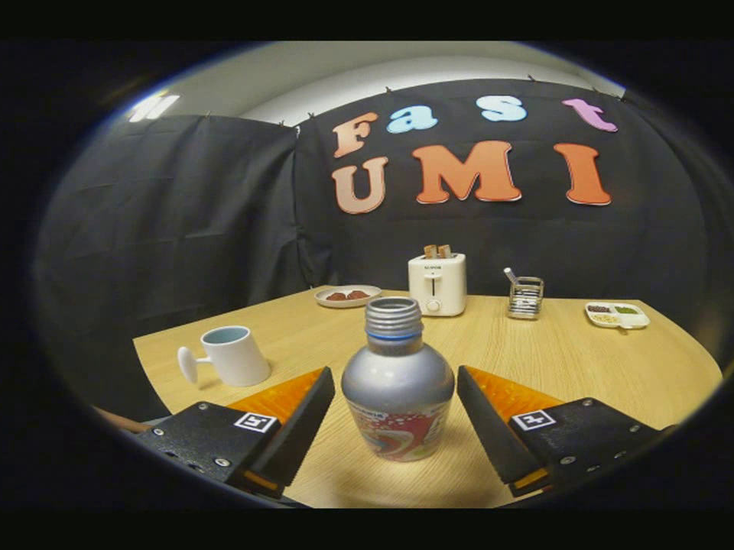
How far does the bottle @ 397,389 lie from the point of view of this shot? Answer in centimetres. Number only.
12.0
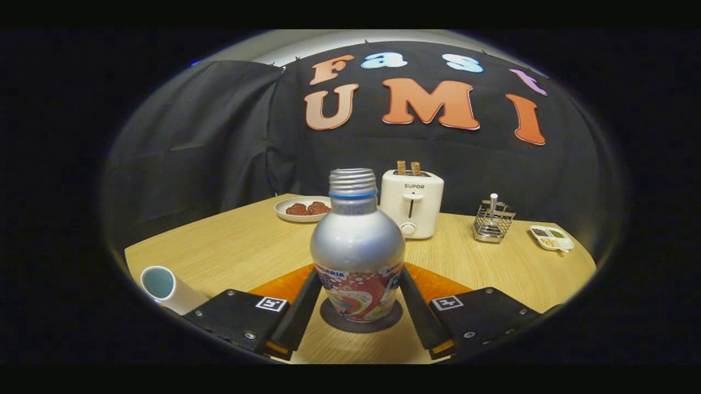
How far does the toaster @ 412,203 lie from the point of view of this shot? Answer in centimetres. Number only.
33.3
